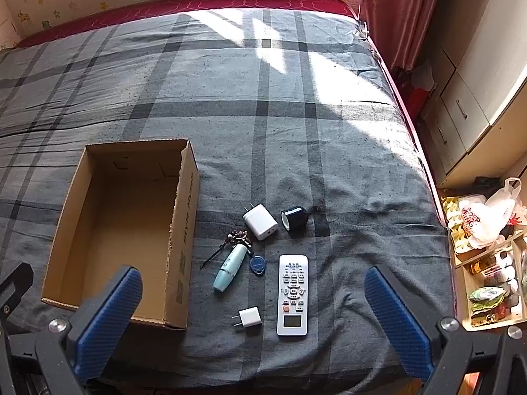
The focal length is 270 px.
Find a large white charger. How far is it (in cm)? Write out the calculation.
Location: (259, 221)
Opposite edges: (250, 209), (270, 235)
Size in pixels = √((270 − 250)² + (235 − 209)²) = 33 px
Actual size ≈ 5.8 cm
Depth = focal length × actual size / size in pixels = 270 × 5.8 / 33 = 47.5 cm
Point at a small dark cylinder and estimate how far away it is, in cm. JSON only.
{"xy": [292, 216], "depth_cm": 46.5}
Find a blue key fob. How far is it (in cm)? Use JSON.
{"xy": [256, 262], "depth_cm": 44.9}
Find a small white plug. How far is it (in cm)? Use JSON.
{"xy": [248, 317], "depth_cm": 38.4}
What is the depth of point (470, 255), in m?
0.973
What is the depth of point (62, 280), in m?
0.352
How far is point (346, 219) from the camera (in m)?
0.486
